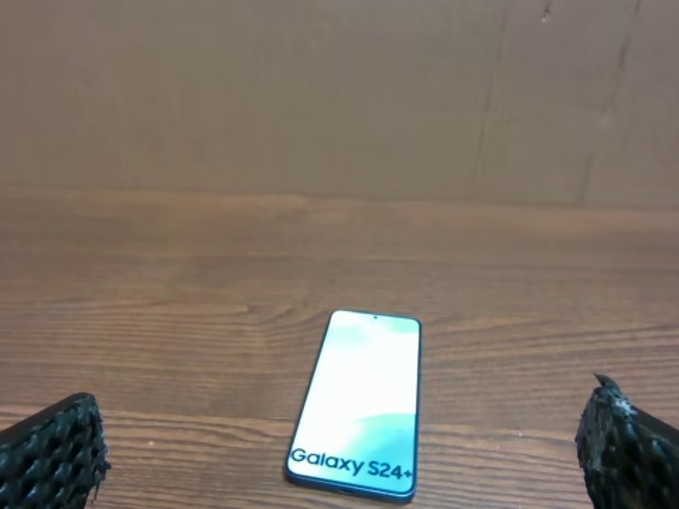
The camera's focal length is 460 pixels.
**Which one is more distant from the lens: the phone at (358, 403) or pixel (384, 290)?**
pixel (384, 290)

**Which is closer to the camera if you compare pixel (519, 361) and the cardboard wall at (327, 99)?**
pixel (519, 361)

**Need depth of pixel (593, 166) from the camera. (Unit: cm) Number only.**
59.1

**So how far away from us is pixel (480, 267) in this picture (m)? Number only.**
0.471

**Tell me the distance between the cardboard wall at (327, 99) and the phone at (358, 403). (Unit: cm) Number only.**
38.6

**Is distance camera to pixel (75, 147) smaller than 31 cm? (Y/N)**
N

